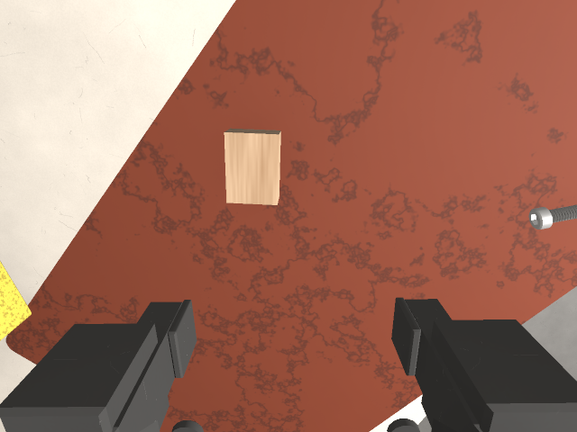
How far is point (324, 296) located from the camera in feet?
0.759

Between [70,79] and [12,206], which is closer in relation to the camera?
[70,79]

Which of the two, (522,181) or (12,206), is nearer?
(522,181)

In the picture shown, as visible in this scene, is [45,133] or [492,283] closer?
[45,133]

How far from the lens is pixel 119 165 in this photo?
0.677 feet

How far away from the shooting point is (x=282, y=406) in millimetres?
270

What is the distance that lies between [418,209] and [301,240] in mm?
73

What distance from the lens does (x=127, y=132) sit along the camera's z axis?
0.653 feet

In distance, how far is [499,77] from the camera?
17.8 centimetres

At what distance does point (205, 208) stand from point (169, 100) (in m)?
0.065

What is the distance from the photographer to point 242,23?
6.87 inches

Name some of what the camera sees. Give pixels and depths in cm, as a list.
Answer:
- block (252,166): 18.5 cm

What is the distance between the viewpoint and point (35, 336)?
0.837 feet

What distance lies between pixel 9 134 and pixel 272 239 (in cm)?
16.7

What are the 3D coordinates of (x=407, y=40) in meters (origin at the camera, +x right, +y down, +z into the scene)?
(0.060, -0.089, 0.174)

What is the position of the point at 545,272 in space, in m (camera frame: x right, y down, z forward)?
(0.163, 0.036, 0.218)

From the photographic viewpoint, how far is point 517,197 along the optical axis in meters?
0.201

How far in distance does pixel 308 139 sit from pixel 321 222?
0.051 meters
